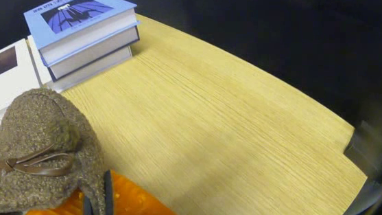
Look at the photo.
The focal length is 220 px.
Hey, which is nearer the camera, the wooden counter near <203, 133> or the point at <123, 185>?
The point at <123, 185>
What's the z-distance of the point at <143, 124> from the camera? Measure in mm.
Around 278 mm
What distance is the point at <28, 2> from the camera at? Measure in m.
Around 0.462 m
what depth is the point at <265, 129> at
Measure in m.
Around 0.266 m
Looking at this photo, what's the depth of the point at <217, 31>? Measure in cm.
Around 79.8 cm
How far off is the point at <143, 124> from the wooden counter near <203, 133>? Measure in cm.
Around 7.6 cm
